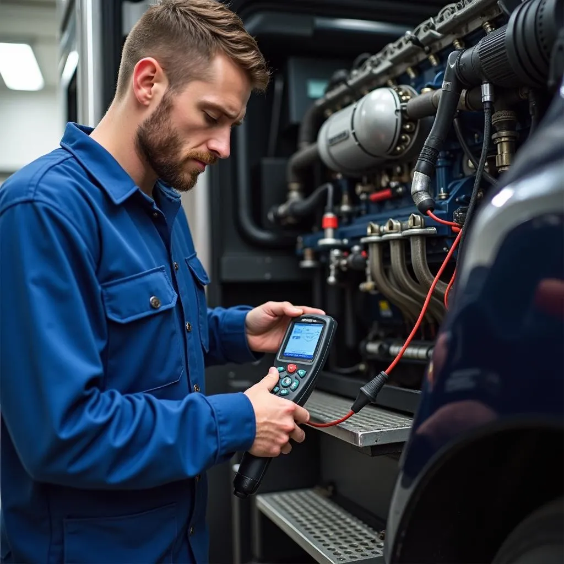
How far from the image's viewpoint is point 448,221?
49.9 inches

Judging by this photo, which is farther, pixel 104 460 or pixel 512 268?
pixel 104 460

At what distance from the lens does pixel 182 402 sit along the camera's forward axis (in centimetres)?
89

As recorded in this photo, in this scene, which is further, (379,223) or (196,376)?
(379,223)

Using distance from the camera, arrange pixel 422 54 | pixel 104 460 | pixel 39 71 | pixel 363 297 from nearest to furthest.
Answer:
pixel 104 460 → pixel 422 54 → pixel 363 297 → pixel 39 71

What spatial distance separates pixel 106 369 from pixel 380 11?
5.05 ft

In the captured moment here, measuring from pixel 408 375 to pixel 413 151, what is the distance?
553 millimetres

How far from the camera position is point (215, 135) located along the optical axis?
1.07m

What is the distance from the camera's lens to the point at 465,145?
1.23 metres

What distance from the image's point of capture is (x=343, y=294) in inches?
72.9

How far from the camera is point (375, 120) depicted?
1447 mm

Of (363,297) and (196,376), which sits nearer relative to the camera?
(196,376)

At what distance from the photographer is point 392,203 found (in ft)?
5.29

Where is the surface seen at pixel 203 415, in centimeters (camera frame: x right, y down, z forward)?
(-11, 19, 89)

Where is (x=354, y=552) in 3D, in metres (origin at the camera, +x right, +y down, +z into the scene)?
(0.15, 0.57, 1.29)

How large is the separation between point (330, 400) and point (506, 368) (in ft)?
3.15

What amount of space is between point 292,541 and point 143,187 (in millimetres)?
1220

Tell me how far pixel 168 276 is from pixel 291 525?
2.50ft

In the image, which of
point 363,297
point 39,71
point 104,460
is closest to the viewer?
point 104,460

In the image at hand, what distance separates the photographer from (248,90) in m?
1.11

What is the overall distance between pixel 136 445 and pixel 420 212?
70cm

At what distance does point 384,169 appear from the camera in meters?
1.63

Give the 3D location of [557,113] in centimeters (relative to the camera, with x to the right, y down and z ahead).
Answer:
(29, -18, 65)
